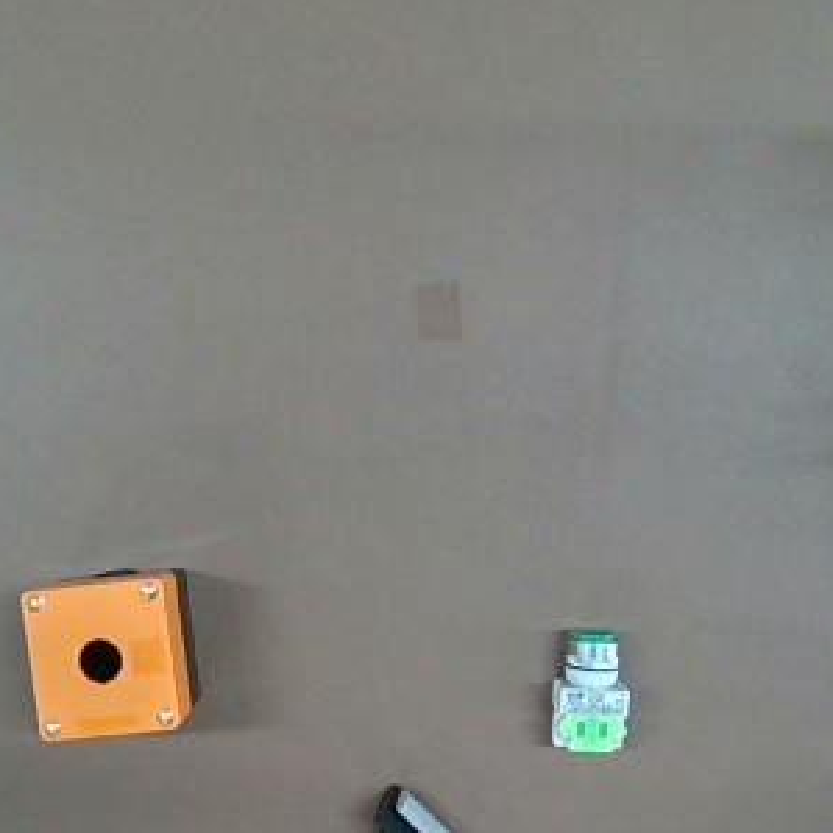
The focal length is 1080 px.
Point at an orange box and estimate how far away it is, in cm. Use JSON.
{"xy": [110, 639], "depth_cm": 53.6}
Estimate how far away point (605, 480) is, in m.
0.586
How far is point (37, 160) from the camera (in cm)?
56.8
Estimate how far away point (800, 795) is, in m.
0.606
